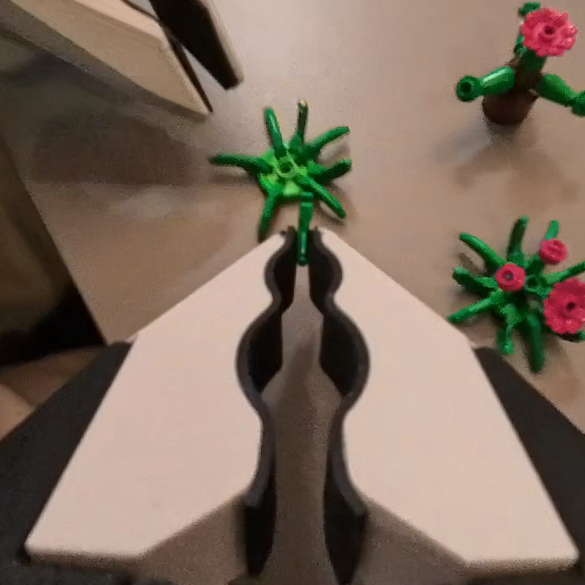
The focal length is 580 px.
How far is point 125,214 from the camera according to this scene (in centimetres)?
18.7

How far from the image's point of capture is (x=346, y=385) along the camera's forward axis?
0.106m

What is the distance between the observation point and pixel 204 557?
0.226ft

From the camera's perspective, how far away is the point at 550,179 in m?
0.185

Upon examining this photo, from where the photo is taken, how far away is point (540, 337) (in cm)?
17.3

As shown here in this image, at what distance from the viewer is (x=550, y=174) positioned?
0.185m
